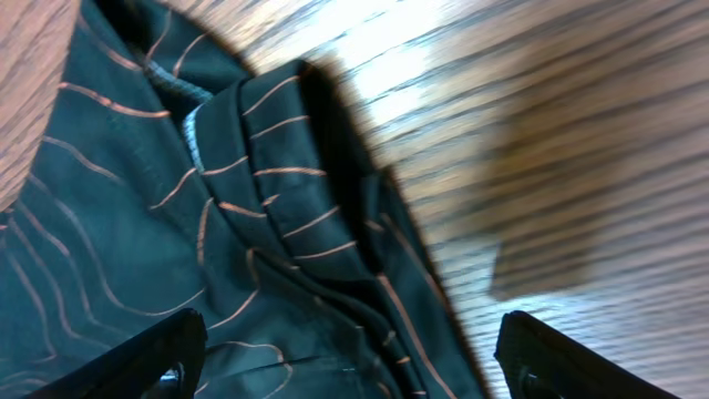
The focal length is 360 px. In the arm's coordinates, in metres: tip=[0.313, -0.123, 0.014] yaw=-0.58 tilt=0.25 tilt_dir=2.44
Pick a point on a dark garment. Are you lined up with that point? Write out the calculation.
Dark garment: at (207, 203)
Spot straight below the gripper: (361, 300)
Error right in the picture: about -0.037 m
Error up in the picture: about 0.032 m
Picture right, in the arm's axes = (cos(yaw), sin(yaw)) = (cos(-0.58), sin(-0.58)) = (0.836, -0.548)
Picture up, in the arm's axes = (-sin(yaw), cos(yaw)) = (0.548, 0.836)
Move = error right * picture right + error up * picture up = -0.037 * (0.836, -0.548) + 0.032 * (0.548, 0.836) = (-0.013, 0.047) m
Target = tip + move = (0.313, -0.123) + (-0.013, 0.047) = (0.300, -0.076) m
Distance to move = sqrt((-0.013)^2 + 0.047^2) = 0.049 m
Lined up (within 0.02 m)? 0.049 >= 0.02, so no
